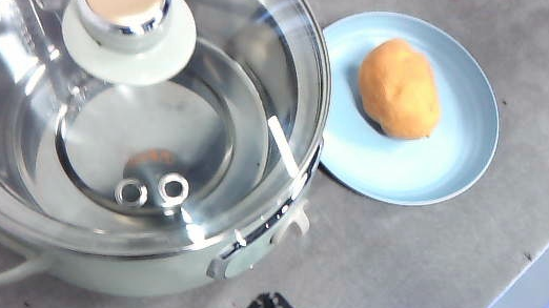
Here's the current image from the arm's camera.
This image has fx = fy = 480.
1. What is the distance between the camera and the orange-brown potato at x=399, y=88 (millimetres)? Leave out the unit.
419
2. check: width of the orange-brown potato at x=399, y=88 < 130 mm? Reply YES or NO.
YES
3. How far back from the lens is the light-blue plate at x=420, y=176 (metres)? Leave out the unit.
0.451
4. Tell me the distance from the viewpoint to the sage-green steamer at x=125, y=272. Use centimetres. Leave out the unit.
28.2
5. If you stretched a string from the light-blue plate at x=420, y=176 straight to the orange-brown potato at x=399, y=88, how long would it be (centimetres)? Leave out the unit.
8.6
